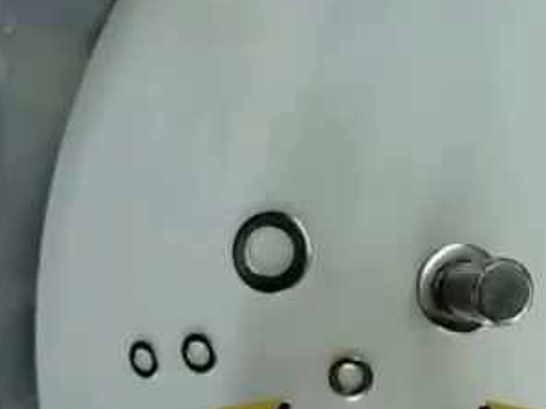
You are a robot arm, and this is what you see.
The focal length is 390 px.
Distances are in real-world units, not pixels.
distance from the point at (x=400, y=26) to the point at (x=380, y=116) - 2.1 in
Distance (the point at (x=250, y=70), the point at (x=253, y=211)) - 2.9 in
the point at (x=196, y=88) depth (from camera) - 7.8 in
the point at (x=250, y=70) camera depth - 7.6 in
